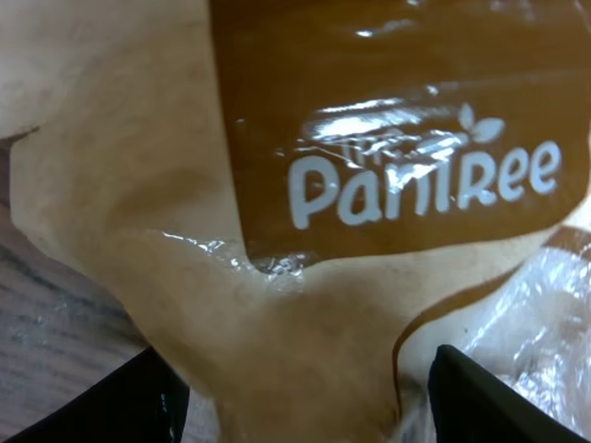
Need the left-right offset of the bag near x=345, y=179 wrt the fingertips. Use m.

0.010 m to the right

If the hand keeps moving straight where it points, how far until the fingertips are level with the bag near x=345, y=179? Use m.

0.012 m

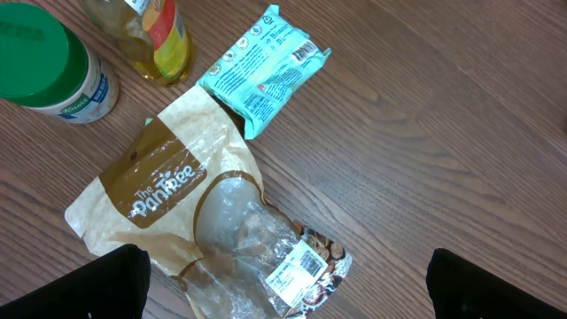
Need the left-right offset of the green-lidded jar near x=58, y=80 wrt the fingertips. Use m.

0.153 m to the left

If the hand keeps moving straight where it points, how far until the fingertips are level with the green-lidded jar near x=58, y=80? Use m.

0.127 m

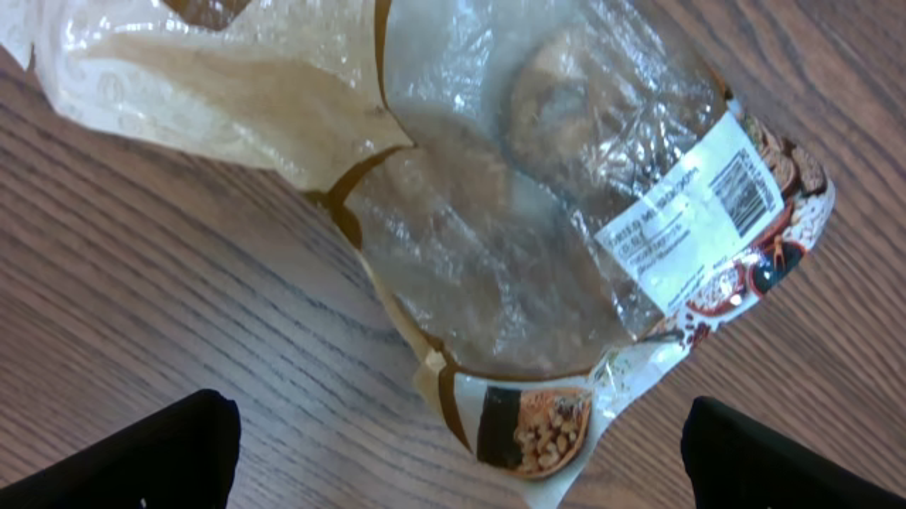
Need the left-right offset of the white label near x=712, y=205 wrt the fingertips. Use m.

0.072 m to the right

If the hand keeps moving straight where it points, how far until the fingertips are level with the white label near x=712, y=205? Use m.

0.049 m

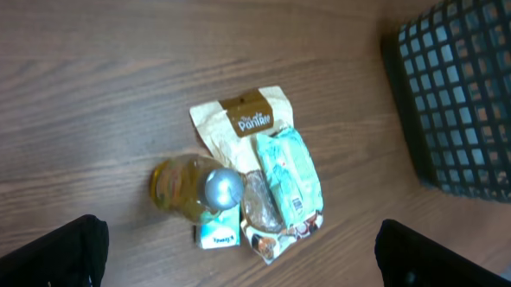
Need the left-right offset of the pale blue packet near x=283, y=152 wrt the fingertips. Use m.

0.059 m to the right

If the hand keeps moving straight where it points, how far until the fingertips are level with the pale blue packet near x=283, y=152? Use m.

0.251 m

